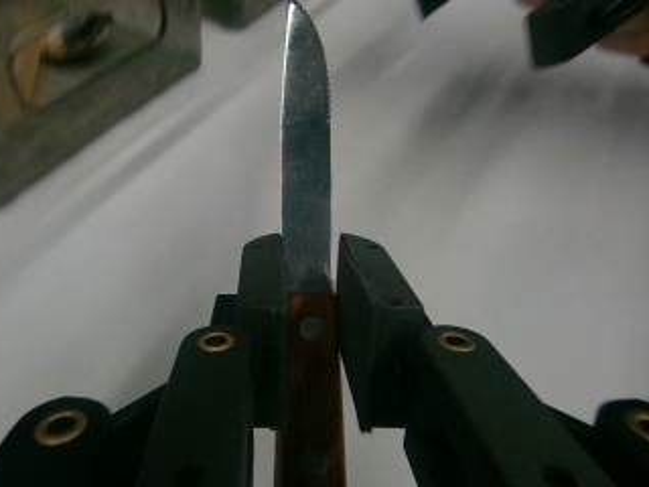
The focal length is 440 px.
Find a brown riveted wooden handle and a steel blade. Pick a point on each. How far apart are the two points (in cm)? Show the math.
Brown riveted wooden handle: pixel (309, 441), depth ≈ 7.6 cm
Steel blade: pixel (307, 218), depth ≈ 9.8 cm
Difference in the image plane ≈ 4.0 cm
Depth difference = 9.8 - 7.6 = 2.2 cm
Distance = √(difference in the image plane² + depth difference²) = √(4.0² + 2.2²) = 4.6 cm
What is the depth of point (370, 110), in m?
0.254
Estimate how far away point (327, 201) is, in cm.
10.1
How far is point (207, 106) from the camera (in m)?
0.242
